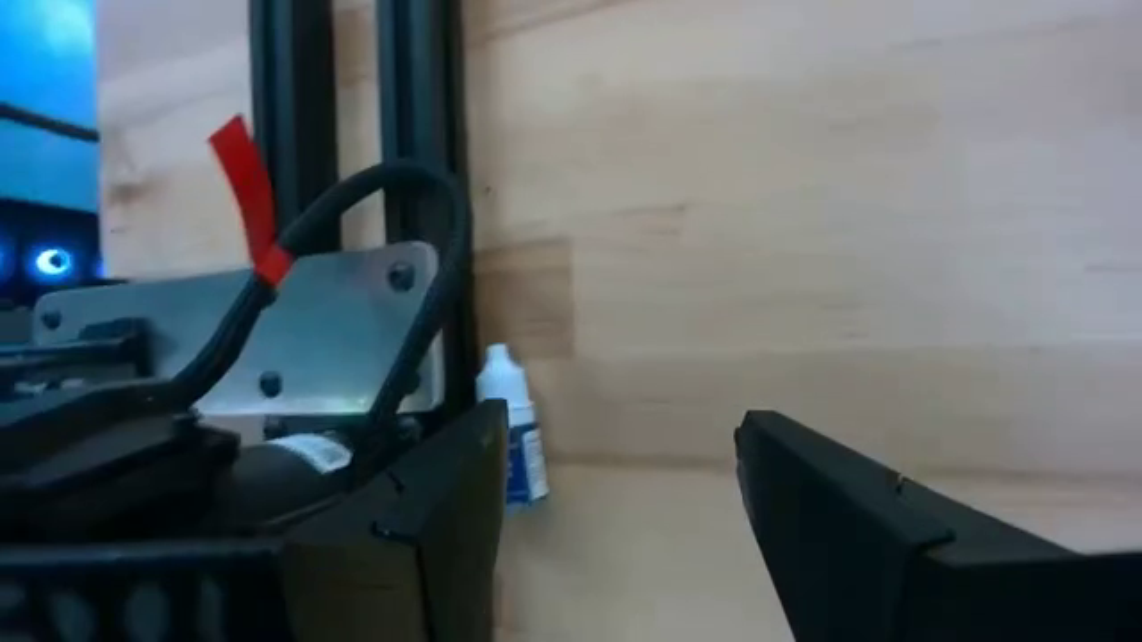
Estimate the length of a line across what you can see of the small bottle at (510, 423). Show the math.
Actual size ≈ 4.9 cm
Edge pixels: (491, 345), (531, 504)
Apparent size = √((531 - 491)² + (504 - 345)²) = 164 px
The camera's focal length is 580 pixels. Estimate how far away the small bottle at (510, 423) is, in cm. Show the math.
Distance = focal length · actual size / apparent size = 580 · 4.9 / 164 = 17.3 cm
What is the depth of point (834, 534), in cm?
7.5
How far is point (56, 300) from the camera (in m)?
0.230
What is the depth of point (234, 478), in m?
0.136
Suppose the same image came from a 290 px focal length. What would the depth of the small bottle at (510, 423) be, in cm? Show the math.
Distance = focal length · actual size / apparent size = 290 · 4.9 / 164 = 8.7 cm
